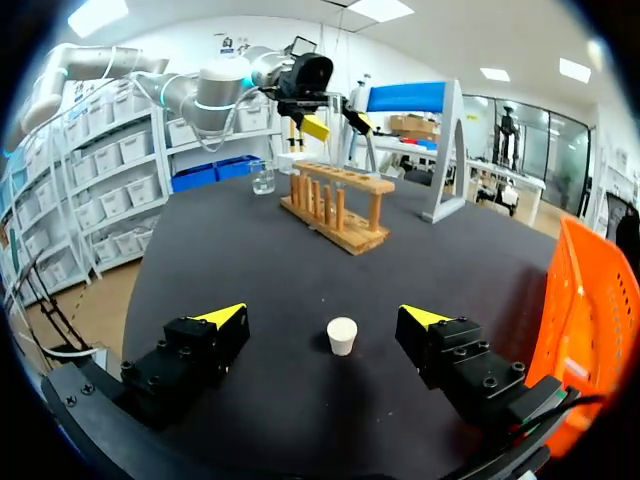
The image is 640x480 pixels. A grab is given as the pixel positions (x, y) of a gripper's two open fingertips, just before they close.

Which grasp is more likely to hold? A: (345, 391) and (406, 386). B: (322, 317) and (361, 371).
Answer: B

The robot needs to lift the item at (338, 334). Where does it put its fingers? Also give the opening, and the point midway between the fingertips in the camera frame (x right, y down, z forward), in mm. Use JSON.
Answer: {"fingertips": [[315, 341], [369, 341]], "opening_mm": 41, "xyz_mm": [14, 83, 147]}

